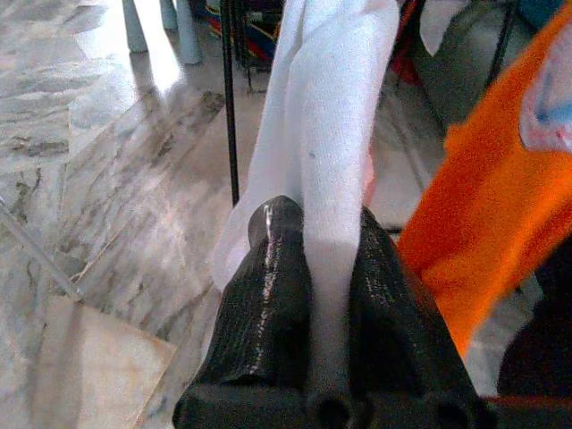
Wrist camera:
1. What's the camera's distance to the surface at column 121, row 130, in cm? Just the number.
119.6
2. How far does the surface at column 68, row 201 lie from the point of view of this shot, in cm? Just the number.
101.5
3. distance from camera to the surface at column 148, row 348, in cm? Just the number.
78.4
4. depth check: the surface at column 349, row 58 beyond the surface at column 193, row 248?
No
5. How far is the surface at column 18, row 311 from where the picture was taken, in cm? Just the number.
83.1
